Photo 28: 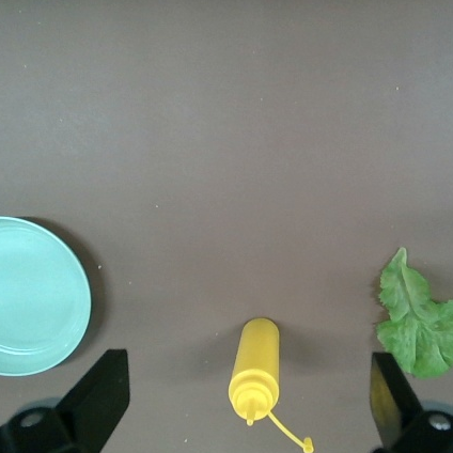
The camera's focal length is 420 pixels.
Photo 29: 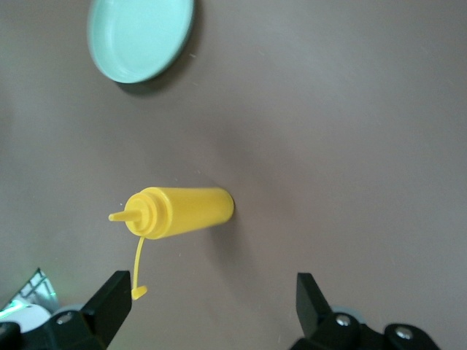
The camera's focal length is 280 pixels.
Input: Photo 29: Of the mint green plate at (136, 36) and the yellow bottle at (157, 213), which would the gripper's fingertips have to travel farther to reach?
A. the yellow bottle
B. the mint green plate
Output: B.
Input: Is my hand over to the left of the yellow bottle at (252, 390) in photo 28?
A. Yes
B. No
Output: B.
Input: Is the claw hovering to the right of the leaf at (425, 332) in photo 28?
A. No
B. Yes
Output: A.
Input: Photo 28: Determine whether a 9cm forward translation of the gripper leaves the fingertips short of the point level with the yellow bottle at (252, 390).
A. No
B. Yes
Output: B.
